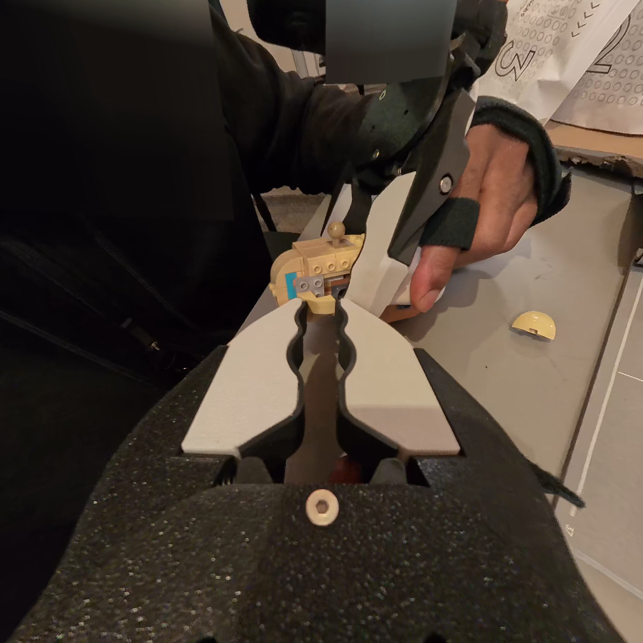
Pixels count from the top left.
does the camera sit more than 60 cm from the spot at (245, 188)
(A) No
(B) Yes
A
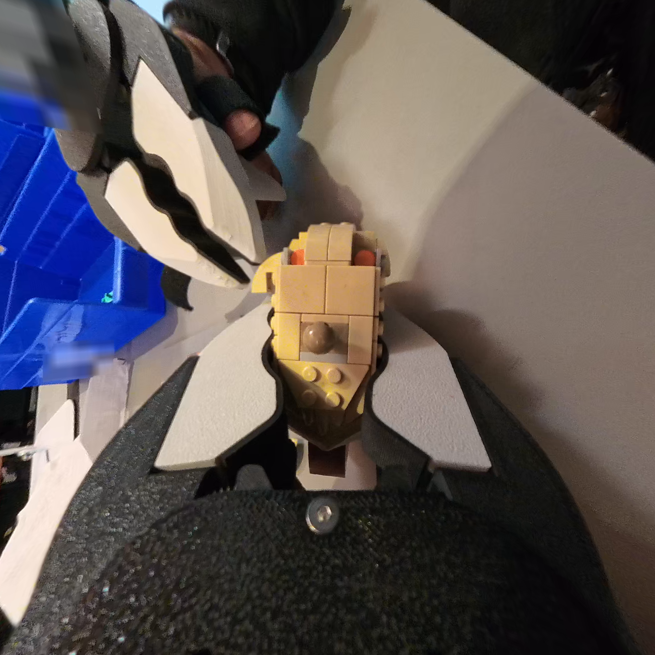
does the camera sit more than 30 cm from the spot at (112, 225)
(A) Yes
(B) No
B
